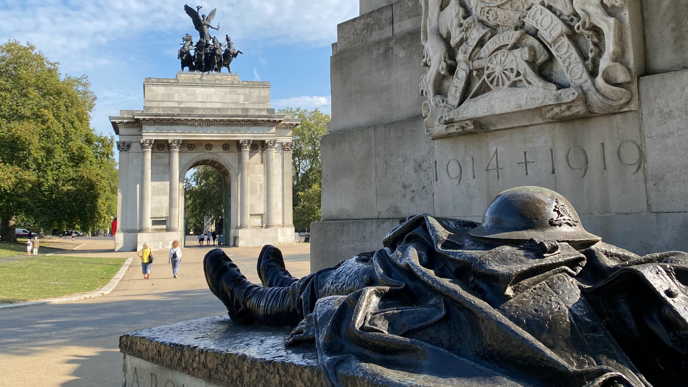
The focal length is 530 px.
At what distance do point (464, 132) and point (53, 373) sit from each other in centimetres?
445

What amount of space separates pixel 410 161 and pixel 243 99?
38.0 m

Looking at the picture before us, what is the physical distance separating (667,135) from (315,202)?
162ft

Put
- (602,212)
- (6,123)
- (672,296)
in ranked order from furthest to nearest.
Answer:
(6,123) > (602,212) > (672,296)

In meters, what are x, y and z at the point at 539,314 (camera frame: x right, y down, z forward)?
(0.71, 0.44, 1.92)

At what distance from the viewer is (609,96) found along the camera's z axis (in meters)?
3.35

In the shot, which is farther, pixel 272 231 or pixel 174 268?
pixel 272 231

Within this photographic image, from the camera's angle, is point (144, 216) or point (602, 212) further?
point (144, 216)

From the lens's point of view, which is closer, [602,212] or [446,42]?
[602,212]

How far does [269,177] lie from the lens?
4184 cm

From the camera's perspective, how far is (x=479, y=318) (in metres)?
1.95

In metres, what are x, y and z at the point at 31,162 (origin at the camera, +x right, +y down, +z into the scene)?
(-21.01, -2.08, 35.50)

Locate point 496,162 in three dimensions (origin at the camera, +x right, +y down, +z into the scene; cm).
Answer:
(117, -24, 407)

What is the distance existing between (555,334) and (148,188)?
40422 millimetres

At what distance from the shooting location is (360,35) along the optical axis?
5.48 m

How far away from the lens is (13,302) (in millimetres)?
11242

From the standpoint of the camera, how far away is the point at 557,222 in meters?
2.34

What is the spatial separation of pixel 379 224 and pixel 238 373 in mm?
2546

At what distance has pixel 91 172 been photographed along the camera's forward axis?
38.6 m

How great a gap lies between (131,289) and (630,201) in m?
13.7

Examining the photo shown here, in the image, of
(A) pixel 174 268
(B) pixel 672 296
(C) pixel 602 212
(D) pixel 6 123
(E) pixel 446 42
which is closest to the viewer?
(B) pixel 672 296

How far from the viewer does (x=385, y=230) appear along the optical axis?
479 cm

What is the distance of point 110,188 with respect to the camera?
2493 inches
